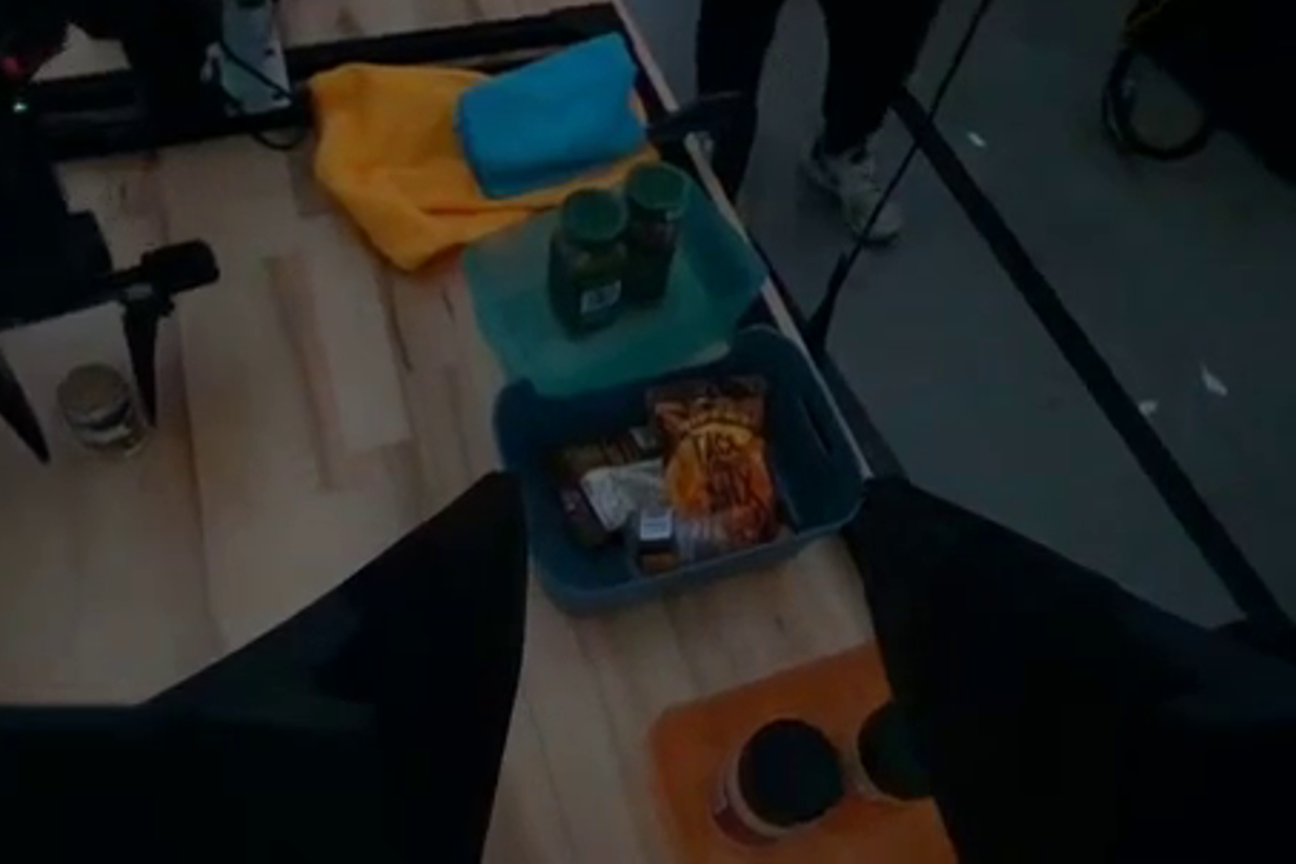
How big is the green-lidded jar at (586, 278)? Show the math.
Physical size ≈ 9.9 cm
Edges: (584, 330), (591, 190)
Apparent size = sqrt((591 - 584)^2 + (330 - 190)^2) = 140 px
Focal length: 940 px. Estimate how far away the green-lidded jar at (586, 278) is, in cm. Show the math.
Distance from the camera = focal length * physical size / apparent size = 940 * 9.9 / 140 = 66.5 cm
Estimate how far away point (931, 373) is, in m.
1.75
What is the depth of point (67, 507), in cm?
56.7
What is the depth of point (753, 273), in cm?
64.9
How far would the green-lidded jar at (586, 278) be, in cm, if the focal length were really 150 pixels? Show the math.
Distance from the camera = focal length * physical size / apparent size = 150 * 9.9 / 140 = 10.6 cm
